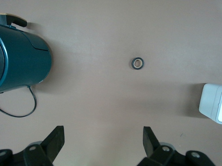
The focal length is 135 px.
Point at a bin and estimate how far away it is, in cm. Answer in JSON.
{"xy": [211, 103], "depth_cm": 53.2}
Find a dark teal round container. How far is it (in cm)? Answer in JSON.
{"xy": [20, 62], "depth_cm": 39.9}
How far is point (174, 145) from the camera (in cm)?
65.5
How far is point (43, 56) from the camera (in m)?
0.53
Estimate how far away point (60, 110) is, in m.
0.64
